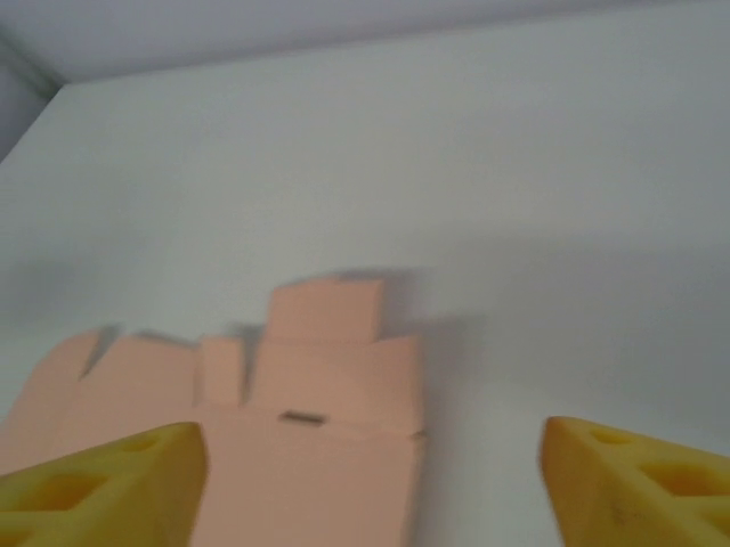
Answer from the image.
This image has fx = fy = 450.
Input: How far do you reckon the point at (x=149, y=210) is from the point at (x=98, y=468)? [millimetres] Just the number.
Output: 406
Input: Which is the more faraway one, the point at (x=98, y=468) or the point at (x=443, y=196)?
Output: point at (x=443, y=196)
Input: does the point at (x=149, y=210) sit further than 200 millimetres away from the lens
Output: yes
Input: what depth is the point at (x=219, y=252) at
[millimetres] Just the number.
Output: 372
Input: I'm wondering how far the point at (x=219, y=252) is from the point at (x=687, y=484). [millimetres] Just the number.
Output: 351
